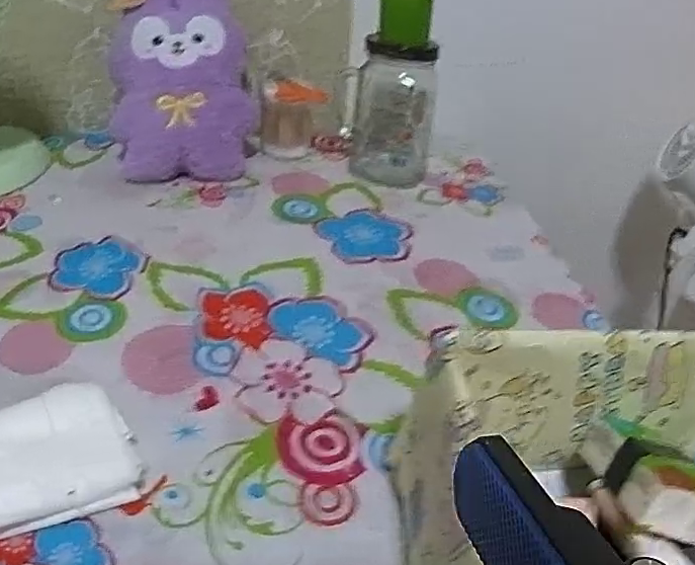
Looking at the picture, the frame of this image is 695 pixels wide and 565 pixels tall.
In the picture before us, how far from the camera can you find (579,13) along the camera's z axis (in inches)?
27.35

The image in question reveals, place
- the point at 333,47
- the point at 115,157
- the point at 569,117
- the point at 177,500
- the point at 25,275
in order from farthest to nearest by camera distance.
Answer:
the point at 569,117
the point at 333,47
the point at 115,157
the point at 25,275
the point at 177,500

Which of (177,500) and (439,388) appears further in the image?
(177,500)

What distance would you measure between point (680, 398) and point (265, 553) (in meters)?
0.226

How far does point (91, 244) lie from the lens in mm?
471

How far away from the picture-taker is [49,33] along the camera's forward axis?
0.601 metres

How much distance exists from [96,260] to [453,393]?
32.3 cm

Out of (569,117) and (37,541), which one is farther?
(569,117)

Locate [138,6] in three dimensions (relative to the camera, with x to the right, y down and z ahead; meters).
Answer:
(-0.203, -0.283, 0.564)

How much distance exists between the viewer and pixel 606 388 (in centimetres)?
28.5

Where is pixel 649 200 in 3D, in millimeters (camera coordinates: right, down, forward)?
(465, -116, 861)

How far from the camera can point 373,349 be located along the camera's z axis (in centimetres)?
40.5

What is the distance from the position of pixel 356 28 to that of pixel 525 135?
26.1 centimetres

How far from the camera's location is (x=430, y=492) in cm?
24.4

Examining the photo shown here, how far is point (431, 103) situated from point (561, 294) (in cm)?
22.2

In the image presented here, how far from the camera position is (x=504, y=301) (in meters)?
0.470

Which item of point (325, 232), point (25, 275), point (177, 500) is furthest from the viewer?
point (325, 232)

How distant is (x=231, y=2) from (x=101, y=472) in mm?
535

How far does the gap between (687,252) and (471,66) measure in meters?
0.363

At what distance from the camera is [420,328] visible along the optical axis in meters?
0.430

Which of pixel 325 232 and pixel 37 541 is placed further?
pixel 325 232

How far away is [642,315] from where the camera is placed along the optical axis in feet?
3.226

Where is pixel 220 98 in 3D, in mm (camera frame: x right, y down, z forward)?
(-117, -174, 565)
